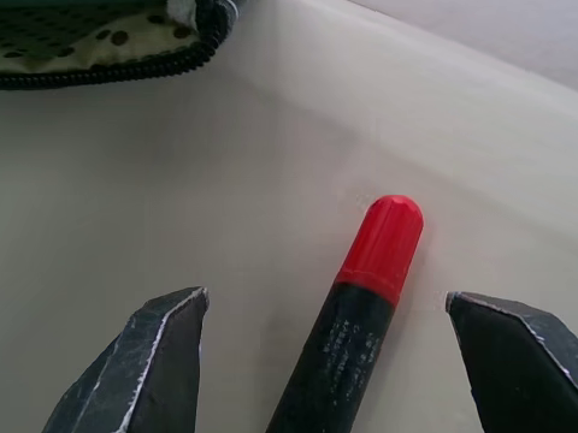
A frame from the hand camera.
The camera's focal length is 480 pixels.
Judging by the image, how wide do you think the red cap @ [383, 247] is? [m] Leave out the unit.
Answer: 0.017
